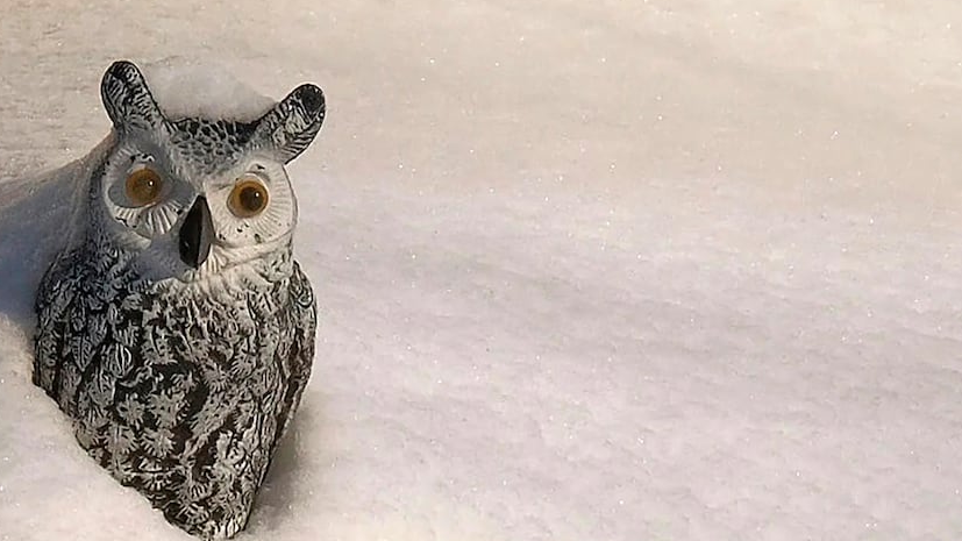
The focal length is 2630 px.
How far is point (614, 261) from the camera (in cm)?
215.2
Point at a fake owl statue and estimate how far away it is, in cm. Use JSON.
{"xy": [185, 304], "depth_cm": 165.3}
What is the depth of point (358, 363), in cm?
187.9
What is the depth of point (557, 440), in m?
1.892
